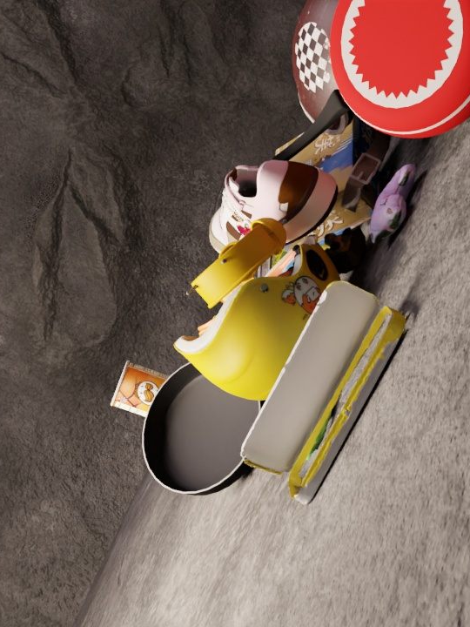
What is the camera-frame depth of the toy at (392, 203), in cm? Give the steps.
Opposite edges: (404, 164), (381, 239)
Physical size across the view: about 9.5 cm
Size in pixels = sqrt((404 - 381)^2 + (239 - 164)^2) = 78 px
Focal length: about 800 px
Distance = focal length * physical size / size in pixels = 800 * 9.5 / 78 = 97.4 cm
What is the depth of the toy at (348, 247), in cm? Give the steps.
Opposite edges: (341, 231), (353, 270)
Physical size across the view: about 5.5 cm
Size in pixels = sqrt((353 - 341)^2 + (270 - 231)^2) = 41 px
Distance = focal length * physical size / size in pixels = 800 * 5.5 / 41 = 107.3 cm
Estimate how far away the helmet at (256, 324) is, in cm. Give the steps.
Opposite edges: (206, 380), (334, 265)
Physical size across the view: about 21.3 cm
Size in pixels = sqrt((334 - 206)^2 + (380 - 265)^2) = 172 px
Distance = focal length * physical size / size in pixels = 800 * 21.3 / 172 = 99.1 cm
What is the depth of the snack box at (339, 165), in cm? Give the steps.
Opposite edges: (346, 115), (346, 229)
Physical size across the view: about 16.9 cm
Size in pixels = 229 - 115 = 114 px
Distance = focal length * physical size / size in pixels = 800 * 16.9 / 114 = 118.6 cm
